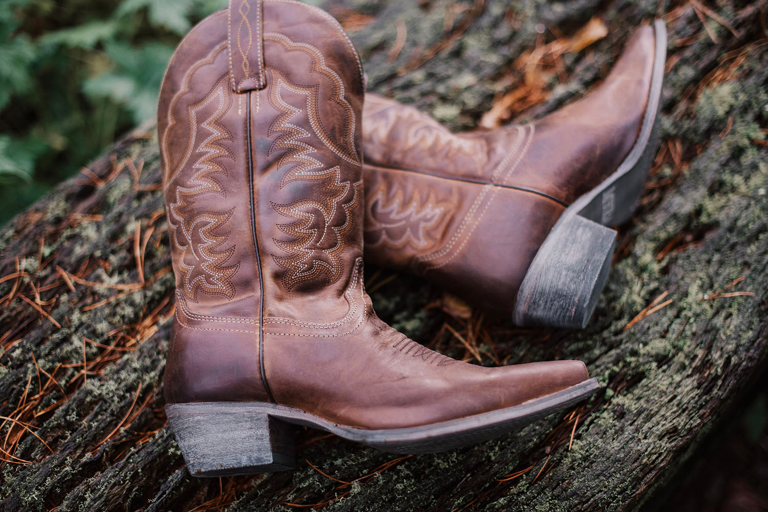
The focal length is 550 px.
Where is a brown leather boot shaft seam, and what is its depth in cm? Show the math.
Pixel: (252, 227)
Opposite edges: (246, 95), (270, 399)
Apparent size = √((270 - 246)² + (399 - 95)²) = 305 px
Real size ≈ 18.9 cm
Distance = focal length · real size / apparent size = 550 · 18.9 / 305 = 34.1 cm
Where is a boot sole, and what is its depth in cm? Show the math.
Pixel: (276, 430)
Opposite edges: (177, 440), (598, 387)
Apparent size = √((598 - 177)² + (440 - 387)²) = 424 px
Real size ≈ 27.0 cm
Distance = focal length · real size / apparent size = 550 · 27.0 / 424 = 35.0 cm
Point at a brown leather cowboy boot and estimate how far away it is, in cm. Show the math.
Pixel: (517, 193)
Opposite edges: (367, 251), (655, 140)
Apparent size = √((655 - 367)² + (251 - 140)²) = 309 px
Real size ≈ 22.6 cm
Distance = focal length · real size / apparent size = 550 · 22.6 / 309 = 40.2 cm
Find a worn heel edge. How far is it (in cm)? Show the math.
Pixel: (230, 439)
Opposite edges: (170, 425), (293, 451)
Apparent size = √((293 - 170)² + (451 - 425)²) = 126 px
Real size ≈ 8.1 cm
Distance = focal length · real size / apparent size = 550 · 8.1 / 126 = 35.4 cm
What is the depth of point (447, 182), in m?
0.407
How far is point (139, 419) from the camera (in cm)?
41.3
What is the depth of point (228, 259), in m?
0.345
